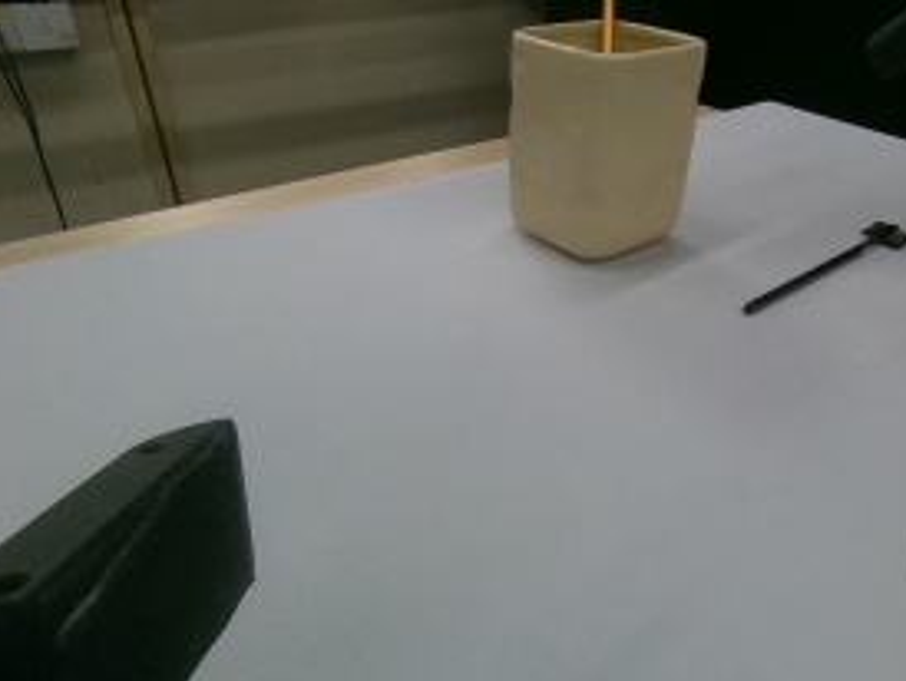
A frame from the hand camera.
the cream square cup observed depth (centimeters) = 35
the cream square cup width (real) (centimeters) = 10
